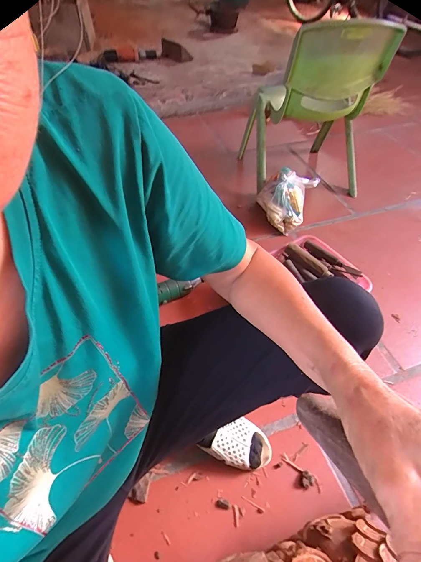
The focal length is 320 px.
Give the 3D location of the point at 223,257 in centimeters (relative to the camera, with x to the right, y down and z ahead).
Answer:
(1.4, -2.5, 33.3)

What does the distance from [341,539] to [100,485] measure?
0.276 metres

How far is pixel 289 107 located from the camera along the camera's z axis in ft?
2.885

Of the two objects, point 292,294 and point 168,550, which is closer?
point 292,294

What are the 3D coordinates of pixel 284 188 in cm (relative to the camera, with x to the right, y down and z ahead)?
(21.5, -26.8, 91.3)

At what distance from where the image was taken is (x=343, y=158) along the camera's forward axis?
50.42 inches

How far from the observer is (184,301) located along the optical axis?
2.692 feet

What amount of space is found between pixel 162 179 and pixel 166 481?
55.3 centimetres

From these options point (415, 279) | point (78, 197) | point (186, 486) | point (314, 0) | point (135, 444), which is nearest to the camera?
point (78, 197)

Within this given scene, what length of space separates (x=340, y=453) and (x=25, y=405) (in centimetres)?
22.6

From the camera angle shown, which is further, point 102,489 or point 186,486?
point 186,486

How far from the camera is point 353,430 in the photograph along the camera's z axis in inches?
7.92

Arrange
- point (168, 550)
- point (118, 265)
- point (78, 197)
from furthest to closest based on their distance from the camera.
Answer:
point (168, 550) → point (118, 265) → point (78, 197)

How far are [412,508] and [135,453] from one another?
276mm

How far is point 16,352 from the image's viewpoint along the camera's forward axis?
21.1cm

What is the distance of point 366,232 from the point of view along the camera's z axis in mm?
1002

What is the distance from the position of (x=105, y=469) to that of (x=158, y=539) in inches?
11.49

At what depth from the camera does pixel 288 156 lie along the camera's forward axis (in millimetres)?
1263

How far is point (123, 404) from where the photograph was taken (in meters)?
0.332

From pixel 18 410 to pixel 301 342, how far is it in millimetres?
220

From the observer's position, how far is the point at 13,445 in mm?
224

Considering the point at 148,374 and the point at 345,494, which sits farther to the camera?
the point at 345,494

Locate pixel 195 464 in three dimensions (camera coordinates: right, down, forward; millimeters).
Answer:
(-28, 341, 587)
